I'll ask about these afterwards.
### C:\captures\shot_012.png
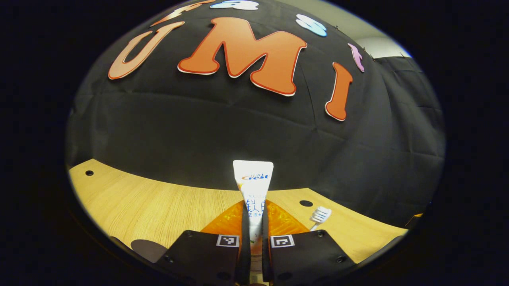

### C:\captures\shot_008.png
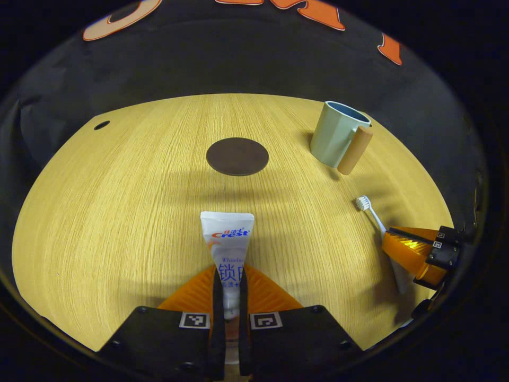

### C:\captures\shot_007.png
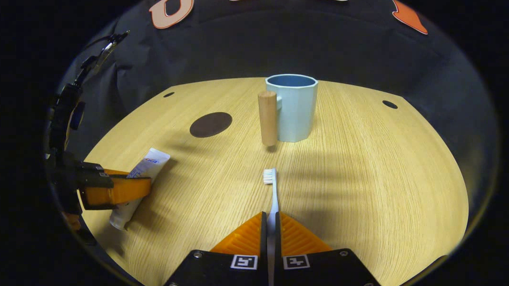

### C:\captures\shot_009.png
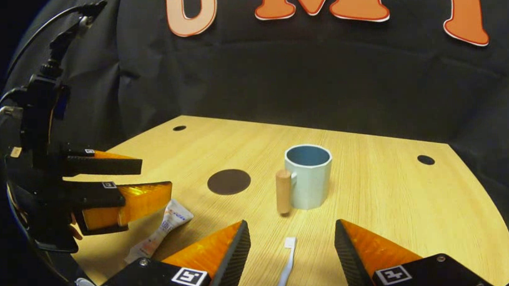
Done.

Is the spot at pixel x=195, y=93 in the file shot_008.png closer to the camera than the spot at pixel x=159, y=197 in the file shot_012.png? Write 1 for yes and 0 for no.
0
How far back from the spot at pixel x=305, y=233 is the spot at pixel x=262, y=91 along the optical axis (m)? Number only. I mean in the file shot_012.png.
0.286
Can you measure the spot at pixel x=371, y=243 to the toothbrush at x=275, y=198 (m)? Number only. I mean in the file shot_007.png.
0.128
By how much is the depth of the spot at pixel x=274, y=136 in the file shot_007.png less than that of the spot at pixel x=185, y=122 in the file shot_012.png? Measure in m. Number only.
0.128
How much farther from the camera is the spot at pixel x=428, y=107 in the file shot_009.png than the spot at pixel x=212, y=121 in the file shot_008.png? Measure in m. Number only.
0.073
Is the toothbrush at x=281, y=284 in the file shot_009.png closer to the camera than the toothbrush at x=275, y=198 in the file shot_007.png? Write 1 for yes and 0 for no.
0
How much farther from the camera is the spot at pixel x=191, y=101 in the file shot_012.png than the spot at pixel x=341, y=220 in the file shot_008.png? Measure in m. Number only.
0.102
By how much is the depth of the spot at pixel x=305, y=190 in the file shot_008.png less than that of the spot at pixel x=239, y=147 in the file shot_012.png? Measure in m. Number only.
0.173
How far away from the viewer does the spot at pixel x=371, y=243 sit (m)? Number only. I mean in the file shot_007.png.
0.087
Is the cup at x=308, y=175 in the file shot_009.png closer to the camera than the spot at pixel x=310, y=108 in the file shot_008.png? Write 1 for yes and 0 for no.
1
